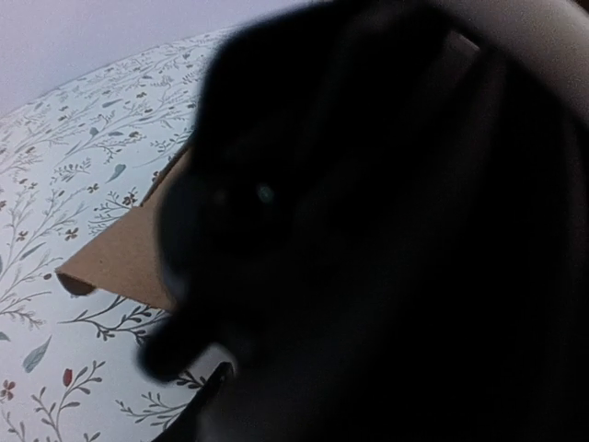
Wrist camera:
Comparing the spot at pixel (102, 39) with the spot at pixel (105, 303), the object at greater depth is the spot at pixel (102, 39).
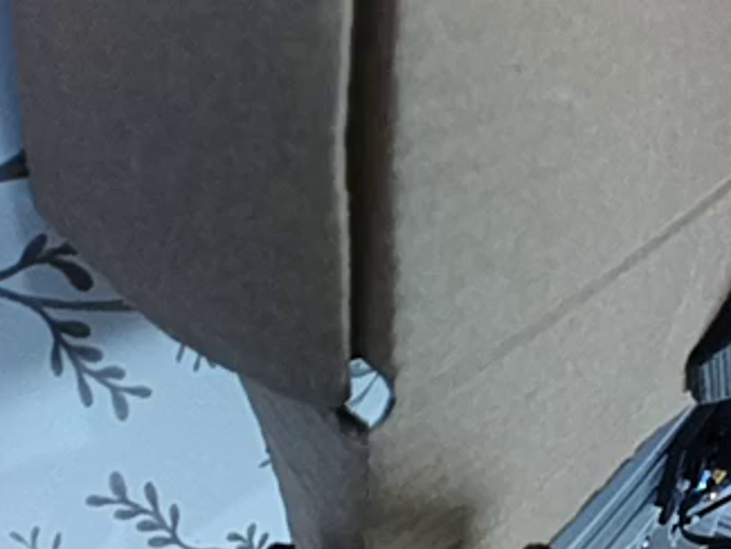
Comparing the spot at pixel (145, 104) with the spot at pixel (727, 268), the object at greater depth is the spot at pixel (727, 268).
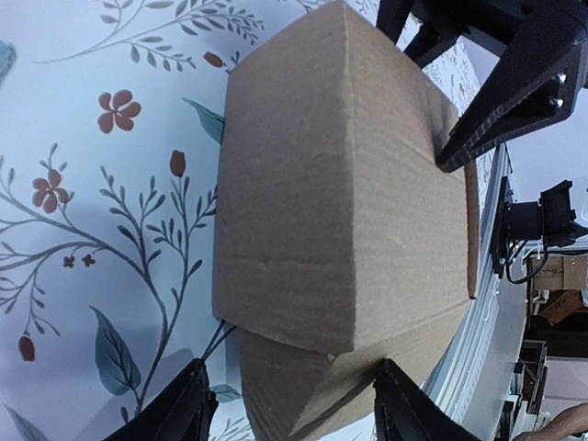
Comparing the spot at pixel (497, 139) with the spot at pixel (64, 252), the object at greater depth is the spot at pixel (497, 139).
